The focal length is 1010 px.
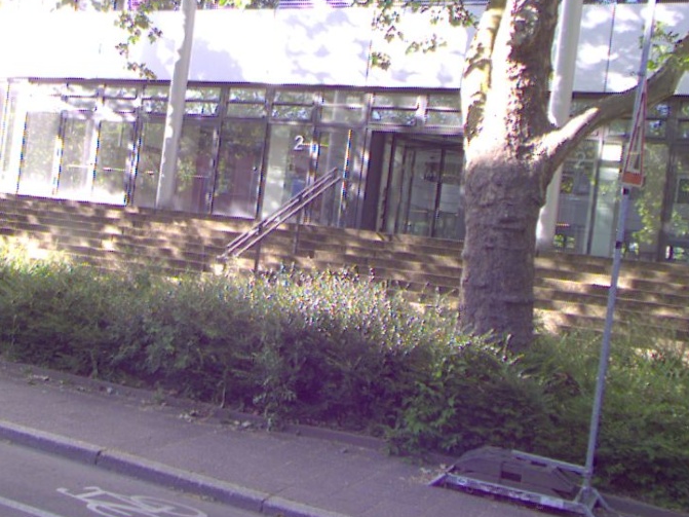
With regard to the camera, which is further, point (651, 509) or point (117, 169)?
point (117, 169)

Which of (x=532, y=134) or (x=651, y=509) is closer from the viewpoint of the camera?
(x=651, y=509)

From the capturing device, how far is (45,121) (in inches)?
1083

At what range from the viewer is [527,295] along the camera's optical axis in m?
8.98

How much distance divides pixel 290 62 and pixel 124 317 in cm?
1467

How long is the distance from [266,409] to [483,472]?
2292mm

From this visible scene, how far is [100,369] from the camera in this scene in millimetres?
9843

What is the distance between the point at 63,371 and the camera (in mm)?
10025

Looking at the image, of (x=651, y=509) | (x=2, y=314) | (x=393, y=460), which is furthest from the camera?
(x=2, y=314)

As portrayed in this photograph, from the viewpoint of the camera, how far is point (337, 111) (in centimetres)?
2777

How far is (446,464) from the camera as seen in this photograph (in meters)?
8.27

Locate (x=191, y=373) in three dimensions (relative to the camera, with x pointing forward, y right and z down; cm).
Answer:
(939, -144, 103)

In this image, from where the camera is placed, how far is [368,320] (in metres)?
9.25

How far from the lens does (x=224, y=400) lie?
9.28m

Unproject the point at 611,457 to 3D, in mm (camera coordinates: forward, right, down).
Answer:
(7944, 1942, 1427)

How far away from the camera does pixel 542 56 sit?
8949 mm

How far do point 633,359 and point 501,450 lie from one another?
235cm

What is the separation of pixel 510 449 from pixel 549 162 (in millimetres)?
2377

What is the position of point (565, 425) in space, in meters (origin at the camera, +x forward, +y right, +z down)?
(8.19, 1.66, 1.23)

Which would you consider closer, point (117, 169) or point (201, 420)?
point (201, 420)

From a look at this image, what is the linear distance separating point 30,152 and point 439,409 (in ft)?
70.1

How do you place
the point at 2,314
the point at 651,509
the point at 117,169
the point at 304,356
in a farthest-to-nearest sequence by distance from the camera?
the point at 117,169 → the point at 2,314 → the point at 304,356 → the point at 651,509

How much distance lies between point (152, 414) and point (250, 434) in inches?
36.9
